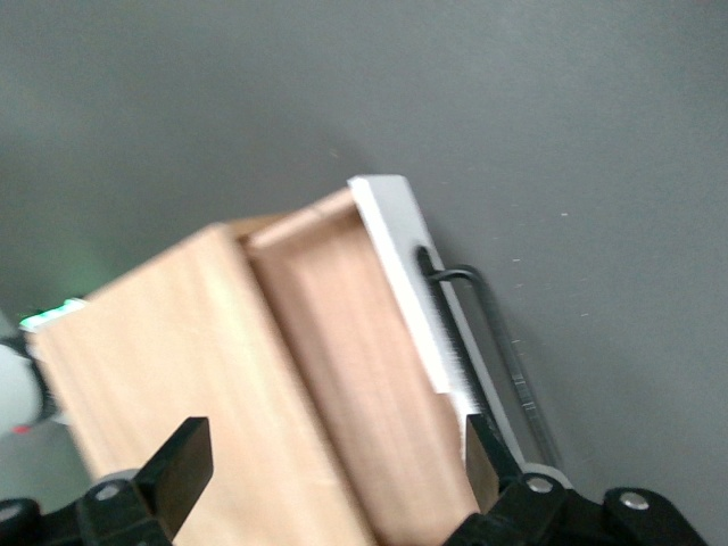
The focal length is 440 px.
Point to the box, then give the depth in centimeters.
column 171, row 342, 33 cm
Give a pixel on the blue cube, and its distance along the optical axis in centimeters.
I'd need a view that shows the blue cube, and this one doesn't.
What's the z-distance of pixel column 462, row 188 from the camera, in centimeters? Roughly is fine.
43 cm
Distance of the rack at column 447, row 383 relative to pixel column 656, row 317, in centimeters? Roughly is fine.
I don't see a rack.
